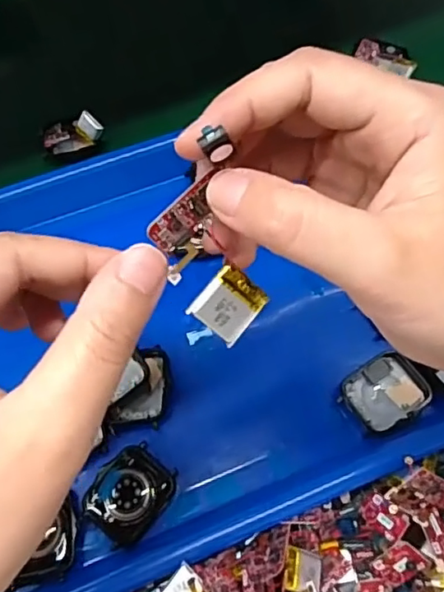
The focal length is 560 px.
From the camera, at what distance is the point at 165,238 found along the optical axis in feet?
0.544

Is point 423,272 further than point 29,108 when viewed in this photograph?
No

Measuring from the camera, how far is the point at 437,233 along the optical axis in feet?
0.513

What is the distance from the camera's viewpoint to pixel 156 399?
1.017ft

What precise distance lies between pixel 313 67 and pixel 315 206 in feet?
0.130

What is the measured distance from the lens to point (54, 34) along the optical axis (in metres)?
1.122

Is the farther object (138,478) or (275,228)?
(138,478)

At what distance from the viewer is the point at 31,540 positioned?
0.451 feet

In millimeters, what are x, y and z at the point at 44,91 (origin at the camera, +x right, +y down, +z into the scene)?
(-376, -435, 1173)

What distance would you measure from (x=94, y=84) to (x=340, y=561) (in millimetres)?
1171

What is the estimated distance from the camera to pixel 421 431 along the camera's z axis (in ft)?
0.990

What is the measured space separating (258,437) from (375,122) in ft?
0.656

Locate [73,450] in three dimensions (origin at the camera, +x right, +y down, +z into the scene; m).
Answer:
(-0.036, 0.037, 0.135)

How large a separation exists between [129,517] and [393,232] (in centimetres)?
20.6

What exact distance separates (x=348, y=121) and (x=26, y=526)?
0.134 metres

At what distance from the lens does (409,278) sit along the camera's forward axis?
0.496 ft

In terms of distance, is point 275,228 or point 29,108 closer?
point 275,228

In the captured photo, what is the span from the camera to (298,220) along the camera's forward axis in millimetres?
145

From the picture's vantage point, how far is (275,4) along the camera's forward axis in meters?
1.880

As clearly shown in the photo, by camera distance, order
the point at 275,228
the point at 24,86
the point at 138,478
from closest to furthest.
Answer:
1. the point at 275,228
2. the point at 138,478
3. the point at 24,86

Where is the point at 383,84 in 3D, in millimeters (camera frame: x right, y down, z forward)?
(45, -59, 155)

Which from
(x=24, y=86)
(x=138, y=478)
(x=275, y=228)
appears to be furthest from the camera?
(x=24, y=86)

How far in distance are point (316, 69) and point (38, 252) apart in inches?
3.57
